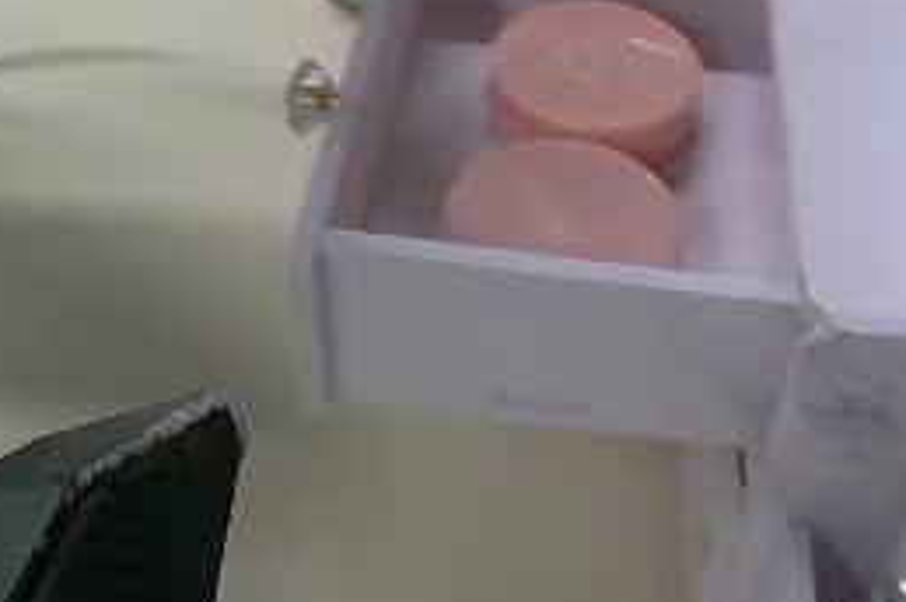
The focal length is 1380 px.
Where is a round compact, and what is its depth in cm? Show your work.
Position in the image: (540, 197)
Endpoints: (454, 187), (680, 212)
Span in the image = √((680 − 454)² + (212 − 187)²) = 227 px
True span ≈ 4.9 cm
Distance from the camera = focal length × true span / span in the image = 1380 × 4.9 / 227 = 29.8 cm
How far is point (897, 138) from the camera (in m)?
0.269
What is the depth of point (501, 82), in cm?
32.7
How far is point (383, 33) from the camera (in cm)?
30.5
